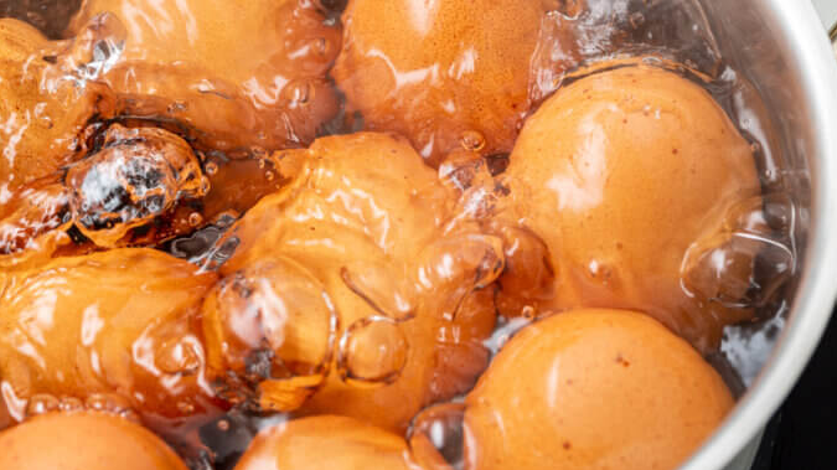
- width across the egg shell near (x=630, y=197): 4.5 cm
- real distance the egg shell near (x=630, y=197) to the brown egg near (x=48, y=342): 9.4 cm
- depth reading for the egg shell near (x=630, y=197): 27.8 cm
